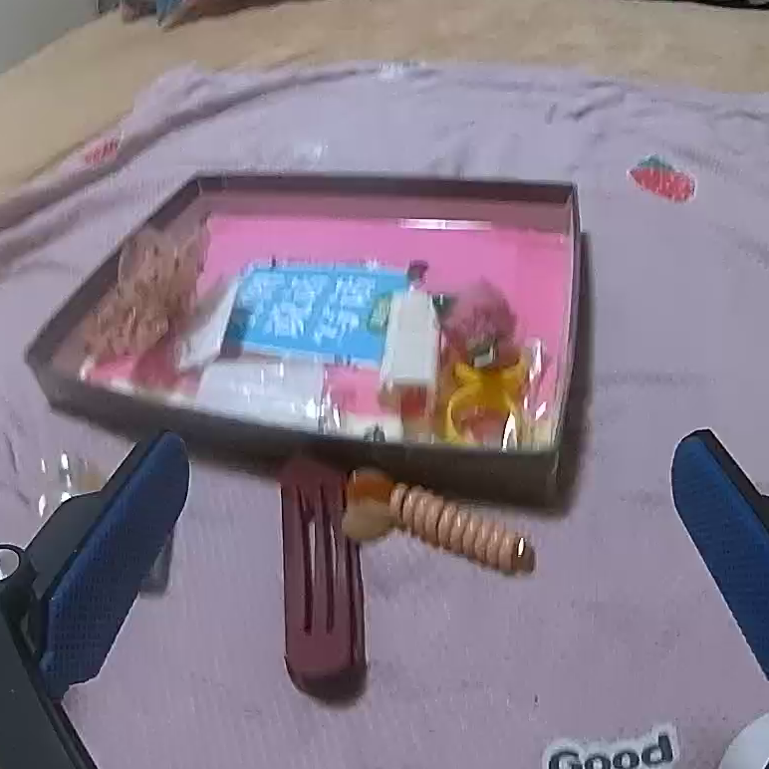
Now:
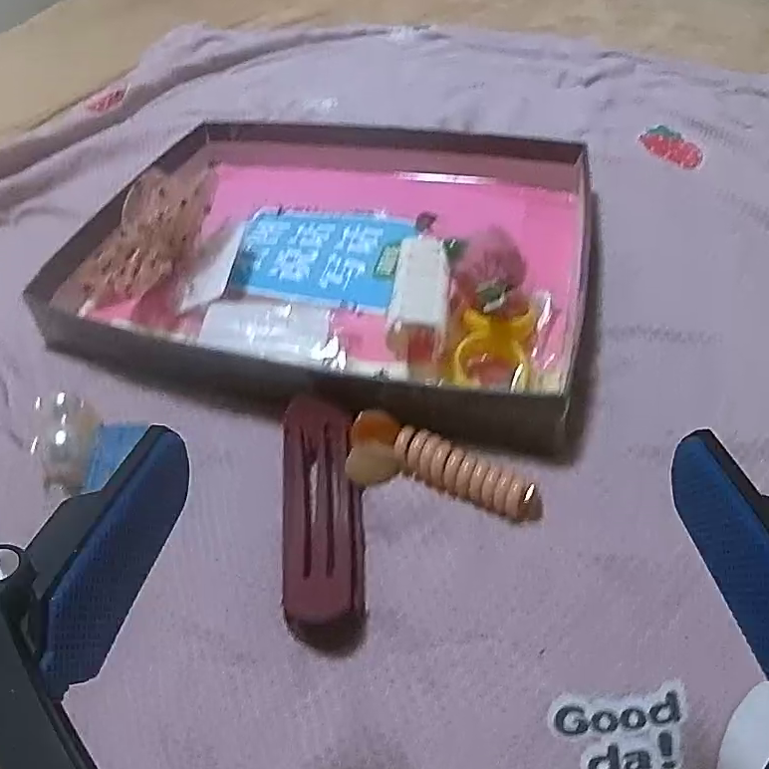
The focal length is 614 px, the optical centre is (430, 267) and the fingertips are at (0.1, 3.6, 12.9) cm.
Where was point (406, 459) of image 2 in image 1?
[401, 516]
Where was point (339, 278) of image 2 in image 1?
[333, 332]
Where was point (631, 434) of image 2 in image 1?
[622, 482]
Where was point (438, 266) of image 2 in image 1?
[428, 322]
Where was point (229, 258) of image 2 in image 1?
[224, 315]
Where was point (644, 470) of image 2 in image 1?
[637, 516]
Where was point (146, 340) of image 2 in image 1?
[145, 402]
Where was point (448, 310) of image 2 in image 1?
[439, 365]
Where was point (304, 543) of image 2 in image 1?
[305, 599]
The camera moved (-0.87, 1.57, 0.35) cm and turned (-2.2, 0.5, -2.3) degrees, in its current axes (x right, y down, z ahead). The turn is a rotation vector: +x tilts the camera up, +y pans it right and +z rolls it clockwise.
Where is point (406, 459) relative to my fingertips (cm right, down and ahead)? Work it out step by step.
In image 1: (401, 516)
Lens distortion: too large to triangulate
Depth ≈ 24.5 cm
Right of the camera ≈ -1.0 cm
Down from the camera ≈ 7.9 cm
Offset = (right, down, depth) - fingertips = (-1.0, 7.9, 24.5) - (0.1, 3.6, 12.9) = (-1.1, 4.3, 11.6) cm
Between the fingers? no
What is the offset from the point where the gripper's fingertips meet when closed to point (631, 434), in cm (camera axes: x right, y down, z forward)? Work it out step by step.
In image 1: (622, 482)
Lens distortion: too large to triangulate
Depth ≈ 25.6 cm
Right of the camera ≈ 8.9 cm
Down from the camera ≈ 7.5 cm
Offset = (right, down, depth) - fingertips = (8.9, 7.5, 25.6) - (0.1, 3.6, 12.9) = (8.8, 3.9, 12.7) cm
Between the fingers? no
